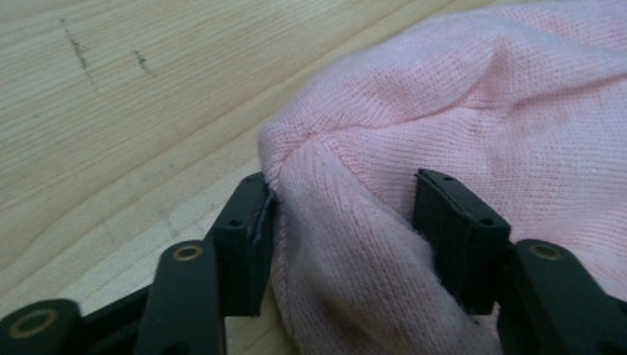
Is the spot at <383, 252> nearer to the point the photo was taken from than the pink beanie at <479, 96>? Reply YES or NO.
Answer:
YES
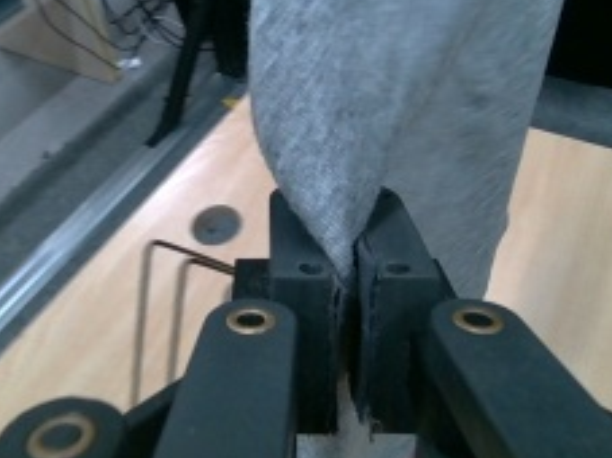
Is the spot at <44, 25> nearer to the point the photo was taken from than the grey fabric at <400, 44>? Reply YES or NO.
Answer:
NO
